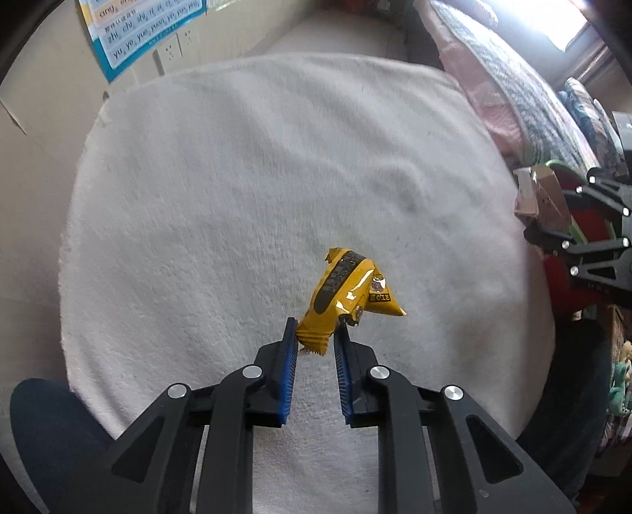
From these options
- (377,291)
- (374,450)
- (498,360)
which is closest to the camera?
(377,291)

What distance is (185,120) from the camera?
18.9 centimetres

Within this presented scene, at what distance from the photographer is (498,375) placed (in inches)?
6.83

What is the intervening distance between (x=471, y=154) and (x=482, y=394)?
10.73 inches

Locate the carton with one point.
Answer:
(540,198)

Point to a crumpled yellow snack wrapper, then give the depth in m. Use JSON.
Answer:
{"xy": [347, 289], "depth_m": 0.115}

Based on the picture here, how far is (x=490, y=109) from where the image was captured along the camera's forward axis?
293 mm

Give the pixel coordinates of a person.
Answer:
(50, 428)

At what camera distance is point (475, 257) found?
200mm

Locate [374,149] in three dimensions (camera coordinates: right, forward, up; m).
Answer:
(0.055, 0.211, 0.102)

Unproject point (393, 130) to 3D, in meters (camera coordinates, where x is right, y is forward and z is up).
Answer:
(0.081, 0.224, 0.133)

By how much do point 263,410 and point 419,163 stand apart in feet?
0.789

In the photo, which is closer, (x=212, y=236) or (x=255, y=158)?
(x=212, y=236)

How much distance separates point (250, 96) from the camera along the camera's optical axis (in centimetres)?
20.8

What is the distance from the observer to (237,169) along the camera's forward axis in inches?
7.23

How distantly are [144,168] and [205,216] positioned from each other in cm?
8.7

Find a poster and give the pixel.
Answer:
(137, 30)

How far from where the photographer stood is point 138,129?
0.587ft

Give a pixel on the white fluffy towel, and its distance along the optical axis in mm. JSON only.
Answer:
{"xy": [236, 177], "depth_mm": 181}

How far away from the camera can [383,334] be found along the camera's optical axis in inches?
6.61

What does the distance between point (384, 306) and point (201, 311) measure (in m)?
0.118

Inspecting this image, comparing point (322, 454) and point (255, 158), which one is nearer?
point (322, 454)
